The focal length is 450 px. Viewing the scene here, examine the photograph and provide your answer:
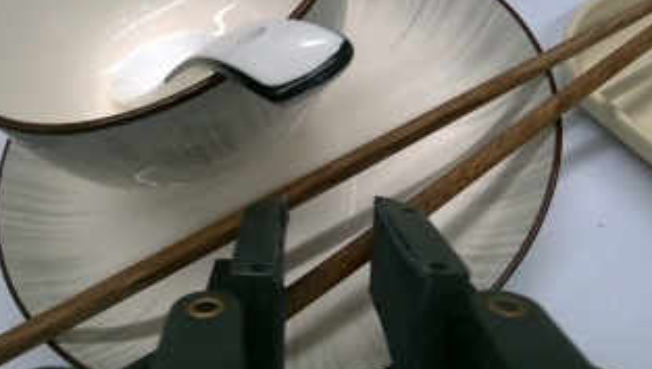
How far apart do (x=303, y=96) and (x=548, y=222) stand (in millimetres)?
108

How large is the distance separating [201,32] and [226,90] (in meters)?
0.085

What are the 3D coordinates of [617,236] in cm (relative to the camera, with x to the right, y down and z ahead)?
(8.7, 1.6, 14.4)

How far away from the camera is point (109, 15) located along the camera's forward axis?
15.9cm

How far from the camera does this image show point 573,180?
0.509 feet

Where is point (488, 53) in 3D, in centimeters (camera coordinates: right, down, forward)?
(5.4, -4.4, 16.0)

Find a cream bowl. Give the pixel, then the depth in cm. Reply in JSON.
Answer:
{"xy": [132, 55], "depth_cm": 16.5}

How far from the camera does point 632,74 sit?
170mm

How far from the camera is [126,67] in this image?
0.534 feet

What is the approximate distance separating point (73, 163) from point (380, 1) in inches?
5.25

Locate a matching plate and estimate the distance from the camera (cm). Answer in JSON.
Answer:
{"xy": [425, 51], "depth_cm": 17.7}

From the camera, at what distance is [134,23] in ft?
0.543

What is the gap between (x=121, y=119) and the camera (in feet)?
0.309

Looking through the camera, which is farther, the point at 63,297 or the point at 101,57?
the point at 101,57

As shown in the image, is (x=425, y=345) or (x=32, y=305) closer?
(x=425, y=345)

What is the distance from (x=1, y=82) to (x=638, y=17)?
0.668 ft

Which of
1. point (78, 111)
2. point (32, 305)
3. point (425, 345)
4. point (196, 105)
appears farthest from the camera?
point (78, 111)

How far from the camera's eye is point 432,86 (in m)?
0.172

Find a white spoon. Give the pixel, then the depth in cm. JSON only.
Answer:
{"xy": [267, 48], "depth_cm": 7.9}

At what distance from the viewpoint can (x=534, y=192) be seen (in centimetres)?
12.4
